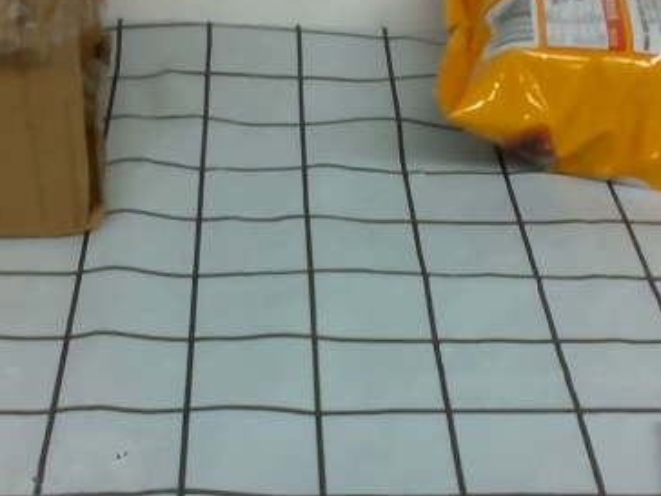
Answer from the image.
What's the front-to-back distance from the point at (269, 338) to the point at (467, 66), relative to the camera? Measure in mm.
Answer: Roughly 89 mm.
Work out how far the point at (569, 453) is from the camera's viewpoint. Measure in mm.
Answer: Roughly 402 mm.
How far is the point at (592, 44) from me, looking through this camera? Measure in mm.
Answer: Roughly 503 mm.
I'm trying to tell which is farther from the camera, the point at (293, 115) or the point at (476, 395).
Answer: The point at (293, 115).
